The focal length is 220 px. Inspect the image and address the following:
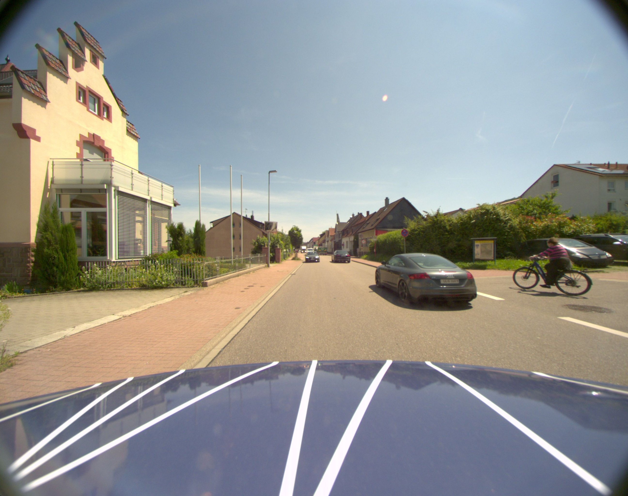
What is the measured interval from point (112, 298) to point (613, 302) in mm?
15290

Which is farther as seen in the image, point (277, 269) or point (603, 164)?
point (603, 164)

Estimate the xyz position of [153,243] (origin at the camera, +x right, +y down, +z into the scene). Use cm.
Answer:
(-908, -39, 1233)

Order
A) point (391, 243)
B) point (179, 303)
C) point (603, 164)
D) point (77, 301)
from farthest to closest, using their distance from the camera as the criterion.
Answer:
point (603, 164) → point (391, 243) → point (77, 301) → point (179, 303)

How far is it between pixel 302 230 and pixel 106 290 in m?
26.3

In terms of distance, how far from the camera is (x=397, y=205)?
1365 inches

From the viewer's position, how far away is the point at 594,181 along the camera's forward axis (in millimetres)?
29556

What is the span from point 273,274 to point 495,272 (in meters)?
12.7

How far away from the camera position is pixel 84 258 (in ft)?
32.4

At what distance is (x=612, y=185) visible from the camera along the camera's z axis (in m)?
29.3

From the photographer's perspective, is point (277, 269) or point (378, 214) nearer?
point (277, 269)

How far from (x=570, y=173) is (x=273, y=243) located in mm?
44105

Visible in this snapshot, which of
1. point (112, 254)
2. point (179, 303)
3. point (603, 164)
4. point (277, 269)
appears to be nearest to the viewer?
point (179, 303)

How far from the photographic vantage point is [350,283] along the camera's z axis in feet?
34.3

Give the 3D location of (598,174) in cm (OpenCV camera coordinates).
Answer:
(3741, -995, 2913)

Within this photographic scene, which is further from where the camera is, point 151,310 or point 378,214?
point 378,214

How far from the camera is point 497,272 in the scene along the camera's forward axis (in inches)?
469

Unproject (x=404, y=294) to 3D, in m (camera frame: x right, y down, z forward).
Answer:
(2.42, 1.20, 6.01)

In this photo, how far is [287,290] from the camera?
9.20m

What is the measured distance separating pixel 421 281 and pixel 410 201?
33.3 metres

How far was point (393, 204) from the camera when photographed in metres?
37.4

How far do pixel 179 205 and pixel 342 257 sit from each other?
16.3 meters

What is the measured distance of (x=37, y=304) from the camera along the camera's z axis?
7230 millimetres
